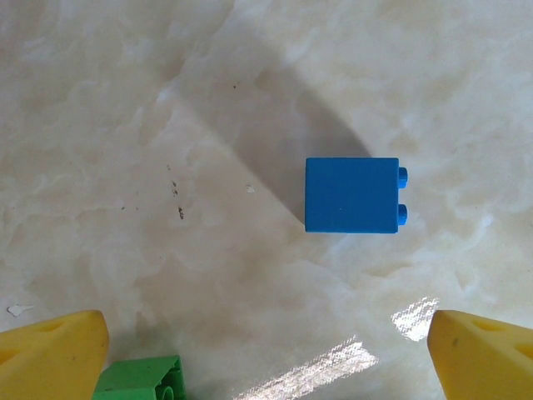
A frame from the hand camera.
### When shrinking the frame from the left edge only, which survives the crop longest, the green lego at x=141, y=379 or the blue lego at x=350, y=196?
The blue lego

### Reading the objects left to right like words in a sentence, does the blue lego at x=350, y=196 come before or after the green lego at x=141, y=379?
After

